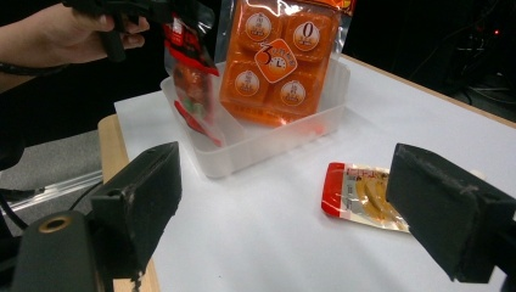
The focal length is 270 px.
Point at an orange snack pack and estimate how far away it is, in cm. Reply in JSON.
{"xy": [284, 31], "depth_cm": 36.7}
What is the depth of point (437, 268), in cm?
23.2
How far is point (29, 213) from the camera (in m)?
1.15
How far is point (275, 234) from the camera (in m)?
0.27
